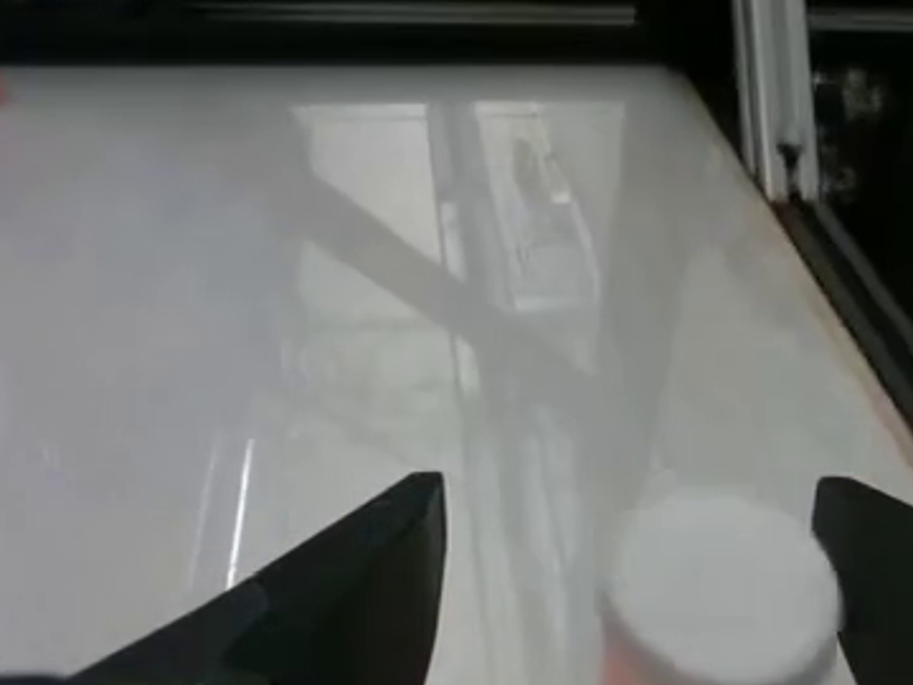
Quick one: lateral offset from the jaws to the pinkish bottle near x=706, y=645, in meters?
Right: 0.004 m

Say the depth of the pinkish bottle near x=706, y=645. (in meters)
0.077 m

